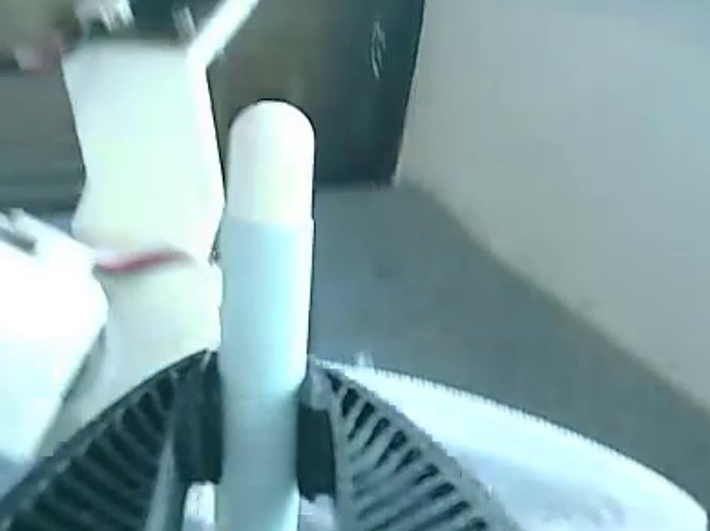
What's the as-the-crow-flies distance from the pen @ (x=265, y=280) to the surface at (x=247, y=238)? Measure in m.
0.006 metres

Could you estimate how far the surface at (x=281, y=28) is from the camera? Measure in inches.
27.1 inches

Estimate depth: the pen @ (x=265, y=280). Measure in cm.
11.2 centimetres

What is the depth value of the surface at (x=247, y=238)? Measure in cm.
11.1 centimetres

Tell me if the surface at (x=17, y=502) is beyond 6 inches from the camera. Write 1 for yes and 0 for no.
0

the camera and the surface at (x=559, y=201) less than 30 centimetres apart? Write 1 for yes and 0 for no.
0

